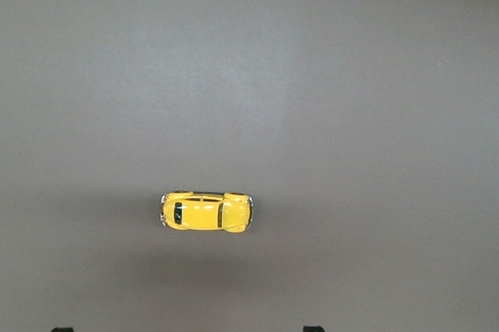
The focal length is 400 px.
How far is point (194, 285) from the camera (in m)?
0.516
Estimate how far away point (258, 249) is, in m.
0.509
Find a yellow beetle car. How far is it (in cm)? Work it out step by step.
Position in the image: (207, 211)
Opposite edges: (160, 210), (251, 213)
Apparent span = √((251 - 160)² + (213 - 210)²) = 91 px
Actual span ≈ 10.5 cm
Distance from the camera = focal length × actual span / apparent span = 400 × 10.5 / 91 = 46.2 cm
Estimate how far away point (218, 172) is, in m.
0.490
